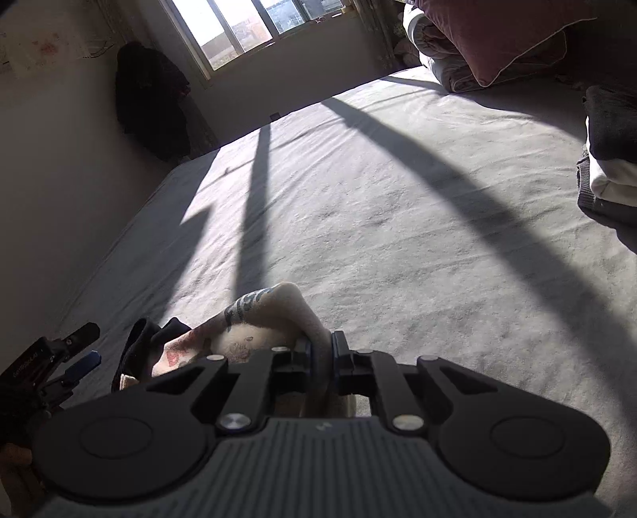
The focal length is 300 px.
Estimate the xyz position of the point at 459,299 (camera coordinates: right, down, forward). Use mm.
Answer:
(133, 33, 264)

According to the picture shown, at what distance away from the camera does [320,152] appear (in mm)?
717

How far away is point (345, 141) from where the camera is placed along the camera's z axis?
0.702m

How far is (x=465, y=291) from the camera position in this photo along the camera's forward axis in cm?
26.7

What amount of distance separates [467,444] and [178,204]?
44.98 inches

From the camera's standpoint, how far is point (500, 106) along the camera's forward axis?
0.516m

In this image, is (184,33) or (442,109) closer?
(442,109)

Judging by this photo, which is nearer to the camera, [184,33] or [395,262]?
[395,262]

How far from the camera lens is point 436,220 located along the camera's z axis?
356 mm

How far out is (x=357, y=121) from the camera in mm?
802

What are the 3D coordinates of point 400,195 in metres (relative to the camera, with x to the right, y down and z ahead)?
(0.119, -0.105, 0.432)

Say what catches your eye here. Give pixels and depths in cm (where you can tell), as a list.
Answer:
- bed (397,223): 38.8 cm
- cream garment (274,315)

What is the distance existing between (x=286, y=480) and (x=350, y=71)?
253.2cm

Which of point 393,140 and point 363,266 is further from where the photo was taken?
point 393,140

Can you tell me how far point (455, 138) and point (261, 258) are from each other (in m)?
0.419

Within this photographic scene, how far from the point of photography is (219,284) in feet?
1.536

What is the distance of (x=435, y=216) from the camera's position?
0.362 metres

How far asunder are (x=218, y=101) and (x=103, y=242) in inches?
59.96
